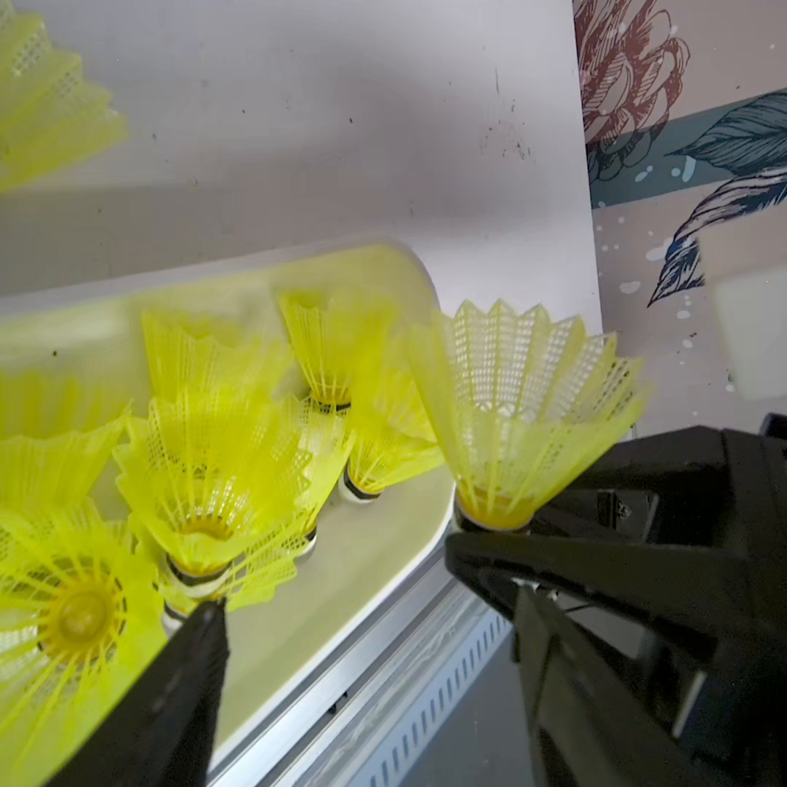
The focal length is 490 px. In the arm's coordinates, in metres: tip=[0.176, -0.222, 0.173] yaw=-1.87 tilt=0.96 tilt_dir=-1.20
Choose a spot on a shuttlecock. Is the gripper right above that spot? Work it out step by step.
Shuttlecock: pixel (9, 116)
Going straight down, the gripper lands at: (142, 514)
Offset right in the image: about -0.040 m
Offset up in the image: about 0.122 m
Image right, in the arm's axes = (cos(yaw), sin(yaw)) = (cos(-1.87), sin(-1.87)) = (-0.295, -0.956)
Image up, in the arm's axes = (-sin(yaw), cos(yaw)) = (0.956, -0.295)
Move = offset right * image right + offset up * image up = -0.040 * (-0.295, -0.956) + 0.122 * (0.956, -0.295) = (0.128, 0.002) m
Target = tip + move = (0.176, -0.222) + (0.128, 0.002) = (0.304, -0.220) m
Distance to move = sqrt(0.128^2 + 0.002^2) = 0.128 m
Lined up (within 0.02 m)? 0.128 >= 0.02, so no
